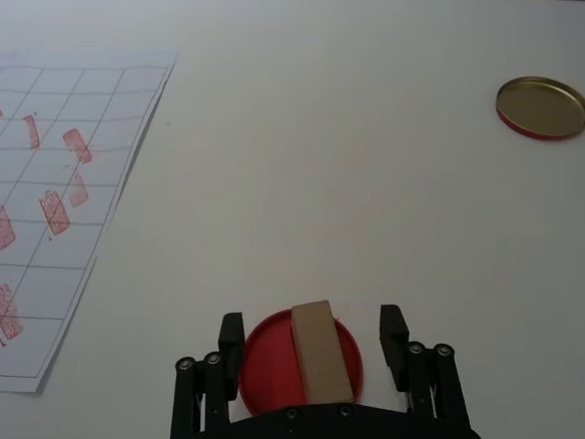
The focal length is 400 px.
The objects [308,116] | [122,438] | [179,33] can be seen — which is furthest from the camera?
[179,33]

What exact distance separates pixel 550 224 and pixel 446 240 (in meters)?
0.069

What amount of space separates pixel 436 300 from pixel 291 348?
3.44 inches

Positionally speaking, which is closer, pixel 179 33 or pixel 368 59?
pixel 368 59

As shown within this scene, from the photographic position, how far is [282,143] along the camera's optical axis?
0.296 m

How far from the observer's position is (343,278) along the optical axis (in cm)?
23.7

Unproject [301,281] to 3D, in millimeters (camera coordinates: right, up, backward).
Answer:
(5, -37, -238)

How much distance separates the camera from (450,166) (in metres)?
0.275

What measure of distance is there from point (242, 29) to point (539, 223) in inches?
11.74

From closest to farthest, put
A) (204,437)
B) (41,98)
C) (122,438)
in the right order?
(204,437) < (122,438) < (41,98)

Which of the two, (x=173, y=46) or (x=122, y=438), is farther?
(x=173, y=46)

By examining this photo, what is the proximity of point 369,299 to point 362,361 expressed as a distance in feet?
0.118

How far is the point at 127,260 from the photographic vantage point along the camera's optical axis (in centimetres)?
25.3

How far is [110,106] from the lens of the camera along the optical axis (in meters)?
0.329

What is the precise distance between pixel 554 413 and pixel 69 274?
28.5 centimetres

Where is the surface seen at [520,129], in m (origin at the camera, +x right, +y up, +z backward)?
(0.166, 0.065, -0.281)

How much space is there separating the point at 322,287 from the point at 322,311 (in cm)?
6.6

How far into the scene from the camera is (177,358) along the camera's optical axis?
0.217 metres

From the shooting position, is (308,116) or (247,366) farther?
(308,116)

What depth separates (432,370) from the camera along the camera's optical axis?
0.469 ft

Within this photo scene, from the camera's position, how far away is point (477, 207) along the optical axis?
257mm

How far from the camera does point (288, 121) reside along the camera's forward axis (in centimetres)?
30.7

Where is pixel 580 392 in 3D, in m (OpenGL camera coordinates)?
(0.147, -0.088, -0.196)
